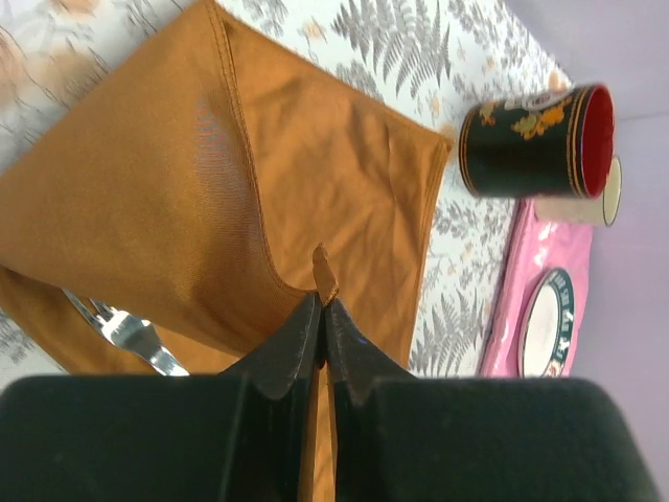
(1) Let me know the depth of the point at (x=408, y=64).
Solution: Approximately 34.7 cm
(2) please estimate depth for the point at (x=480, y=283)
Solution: Approximately 47.9 cm
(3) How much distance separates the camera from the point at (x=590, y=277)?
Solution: Approximately 77.3 cm
